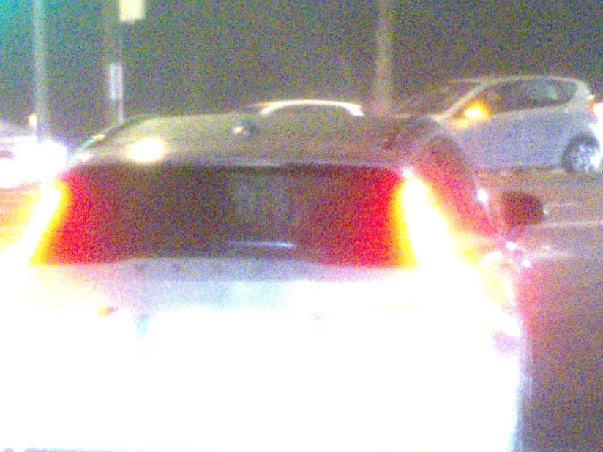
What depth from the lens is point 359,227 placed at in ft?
25.7

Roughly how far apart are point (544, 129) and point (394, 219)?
97.9 feet

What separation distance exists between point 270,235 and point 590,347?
291 inches

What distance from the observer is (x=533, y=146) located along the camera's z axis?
3755 centimetres

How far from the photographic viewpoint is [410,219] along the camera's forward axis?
308 inches

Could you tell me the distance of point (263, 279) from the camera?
303 inches

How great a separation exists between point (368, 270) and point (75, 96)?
2410cm

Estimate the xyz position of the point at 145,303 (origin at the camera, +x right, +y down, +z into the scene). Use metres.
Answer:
(-0.48, 0.24, 7.69)

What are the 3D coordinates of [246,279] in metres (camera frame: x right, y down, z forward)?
(-0.17, 0.16, 7.68)

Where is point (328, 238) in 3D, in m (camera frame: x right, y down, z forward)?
(0.09, 0.04, 8.00)

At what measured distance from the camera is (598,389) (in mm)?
13007

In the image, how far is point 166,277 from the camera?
7769 millimetres

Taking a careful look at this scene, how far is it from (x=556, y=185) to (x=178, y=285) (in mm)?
26837

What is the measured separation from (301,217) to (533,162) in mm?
30158

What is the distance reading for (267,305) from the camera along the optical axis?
7.66m

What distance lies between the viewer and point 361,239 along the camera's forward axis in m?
8.22

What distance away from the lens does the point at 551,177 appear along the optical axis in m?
34.4
